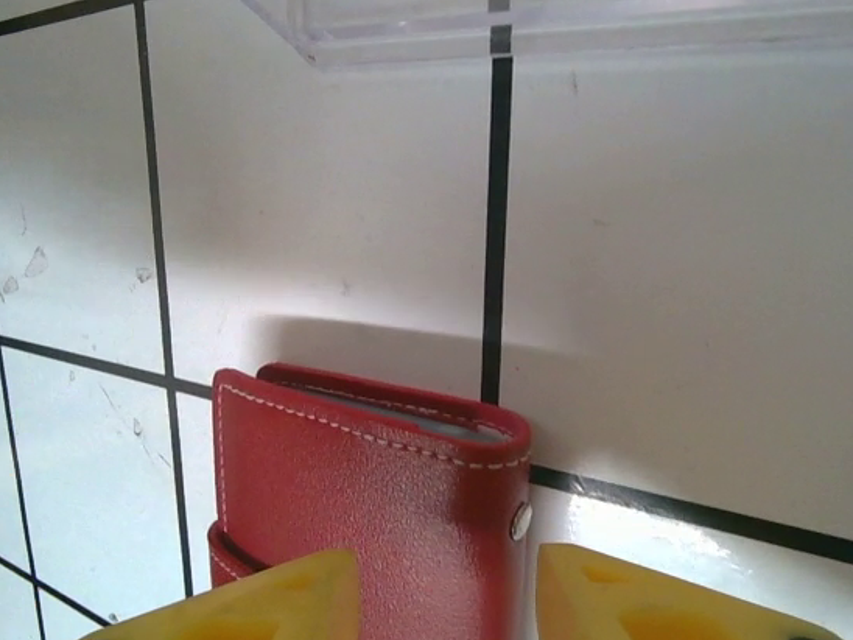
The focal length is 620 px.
Q1. Say how far the tool tip is from the wallet seen at (330, 461).
A1. Looks like 3.4 cm.

